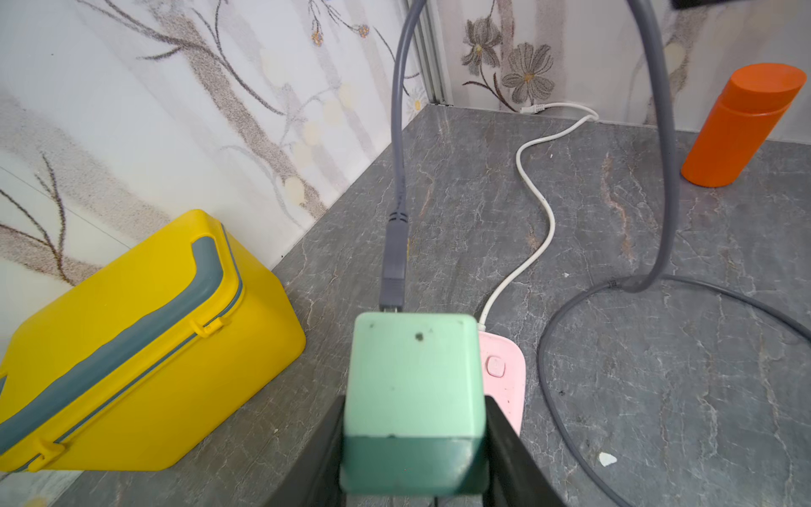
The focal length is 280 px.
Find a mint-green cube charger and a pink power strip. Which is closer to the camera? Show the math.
Mint-green cube charger: at (415, 419), depth ≈ 7.3 cm
Pink power strip: at (502, 358), depth ≈ 26.4 cm
Comparison: 7.3 < 26.4
Closer to the camera: mint-green cube charger
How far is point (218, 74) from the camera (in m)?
0.375
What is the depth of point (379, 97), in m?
0.585
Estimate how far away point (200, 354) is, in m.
0.264
